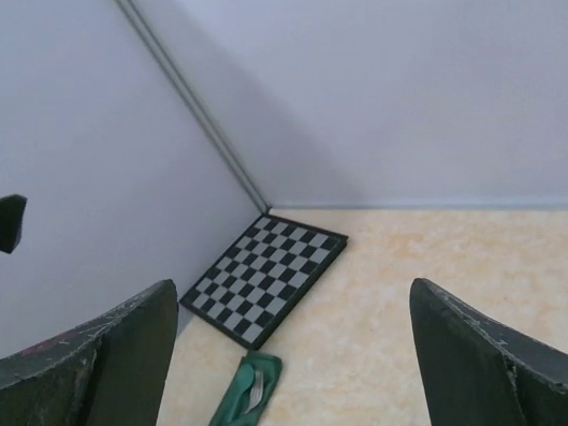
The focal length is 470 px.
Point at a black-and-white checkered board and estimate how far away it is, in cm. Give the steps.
Position in the image: (259, 279)
Opposite edges: (217, 327), (303, 224)
Size in the image = √((303 - 217)² + (327 - 224)²) = 134 px
True size ≈ 30.8 cm
Depth = focal length × true size / size in the image = 470 × 30.8 / 134 = 108.0 cm
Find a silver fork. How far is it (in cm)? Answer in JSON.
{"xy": [256, 395], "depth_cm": 80.5}
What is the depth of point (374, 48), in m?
0.809
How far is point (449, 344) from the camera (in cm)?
10.9
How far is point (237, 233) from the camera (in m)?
1.257
